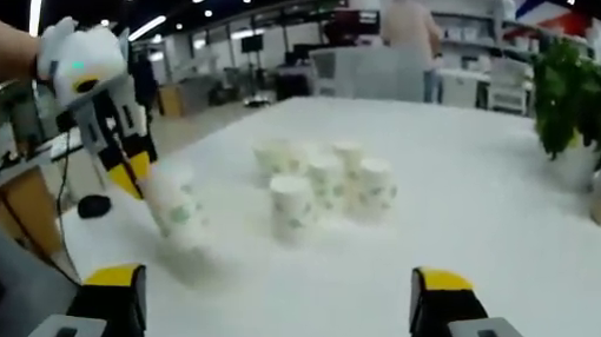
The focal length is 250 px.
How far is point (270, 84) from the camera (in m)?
4.934
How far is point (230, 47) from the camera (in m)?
5.101
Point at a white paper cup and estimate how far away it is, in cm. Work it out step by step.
Position in the image: (292, 215)
Opposite edges: (272, 211), (313, 208)
Apparent span = √((313 − 272)² + (211 − 208)²) = 41 px
Real span ≈ 5.1 cm
Distance = focal length × real span / apparent span = 250 × 5.1 / 41 = 31.1 cm
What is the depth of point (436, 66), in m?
1.907
